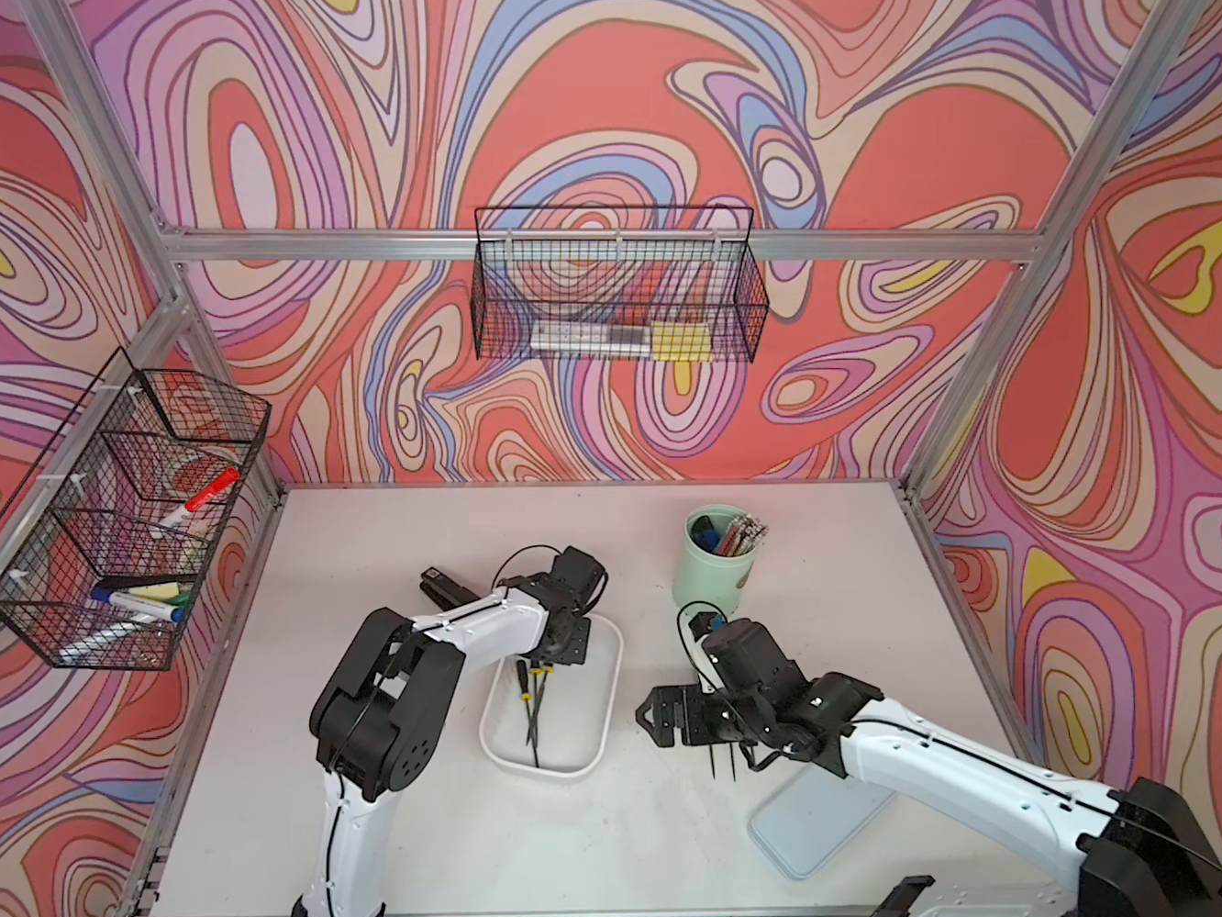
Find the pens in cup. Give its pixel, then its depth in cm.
(745, 531), 91.8 cm
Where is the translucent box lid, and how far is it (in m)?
(802, 826), 0.828 m
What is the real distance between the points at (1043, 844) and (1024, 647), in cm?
63.7
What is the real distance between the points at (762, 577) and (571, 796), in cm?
50.6
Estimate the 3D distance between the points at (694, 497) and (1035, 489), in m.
0.509
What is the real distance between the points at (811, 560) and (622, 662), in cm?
41.2
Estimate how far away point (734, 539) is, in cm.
92.5
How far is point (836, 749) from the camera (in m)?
0.575
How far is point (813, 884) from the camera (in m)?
0.806
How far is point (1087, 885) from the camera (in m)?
0.416
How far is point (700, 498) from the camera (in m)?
1.222
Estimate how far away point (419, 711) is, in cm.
53.6
